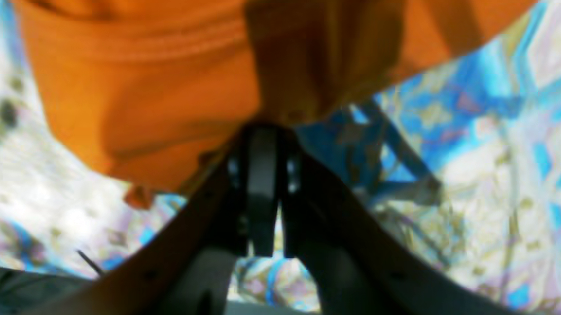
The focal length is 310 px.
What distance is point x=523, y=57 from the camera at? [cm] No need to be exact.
Approximately 14 centimeters
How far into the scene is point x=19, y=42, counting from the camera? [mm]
Approximately 136 millimeters
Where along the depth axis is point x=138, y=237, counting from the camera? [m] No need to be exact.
Approximately 0.19 meters
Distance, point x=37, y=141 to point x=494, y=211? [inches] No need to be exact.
Approximately 10 inches
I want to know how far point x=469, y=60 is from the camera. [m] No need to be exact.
Approximately 0.14 meters
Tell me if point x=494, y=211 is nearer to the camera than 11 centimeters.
No
